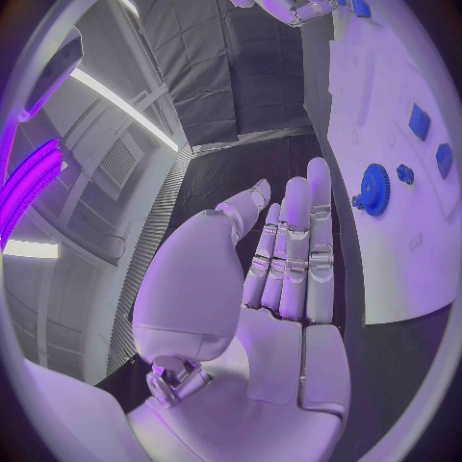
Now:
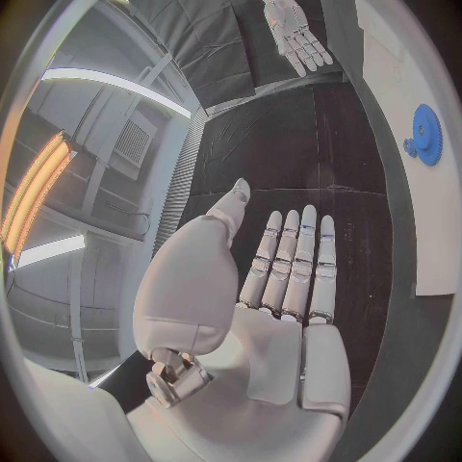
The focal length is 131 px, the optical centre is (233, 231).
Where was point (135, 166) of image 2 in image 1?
[117, 186]
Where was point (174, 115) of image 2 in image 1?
[162, 146]
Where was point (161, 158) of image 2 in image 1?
[143, 184]
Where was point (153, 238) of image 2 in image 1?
[127, 264]
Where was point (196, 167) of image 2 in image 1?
[177, 201]
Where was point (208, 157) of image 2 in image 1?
[189, 193]
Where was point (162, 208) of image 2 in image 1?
[139, 235]
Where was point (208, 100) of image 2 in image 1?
[195, 139]
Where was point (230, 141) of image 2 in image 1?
[211, 182]
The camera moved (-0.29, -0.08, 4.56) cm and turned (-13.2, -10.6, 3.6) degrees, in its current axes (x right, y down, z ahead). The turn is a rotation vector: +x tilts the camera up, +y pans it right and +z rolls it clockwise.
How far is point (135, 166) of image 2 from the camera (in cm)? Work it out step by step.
Match in image 1: (117, 186)
Lens distortion: too large to triangulate
Estimated depth ≈ 145.0 cm
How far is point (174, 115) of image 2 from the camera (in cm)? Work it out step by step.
Match in image 1: (162, 146)
Lens distortion: too large to triangulate
Estimated depth ≈ 181.3 cm
